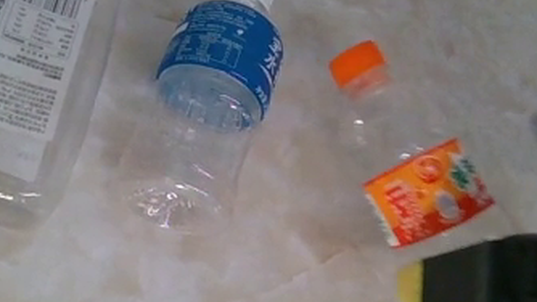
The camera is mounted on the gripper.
**Question:** To place the blue label at (225, 37) at the orange label at (436, 190), which direction across the image would it travel, left or right?
**Answer:** Right.

**Question:** Fingers open to 9 centimeters. Is the orange label at (436, 190) narrow enough for them?
**Answer:** Yes.

**Question:** Direction in the image for moving the orange label at (436, 190) to the blue label at (225, 37)? Answer up or down.
**Answer:** Up.

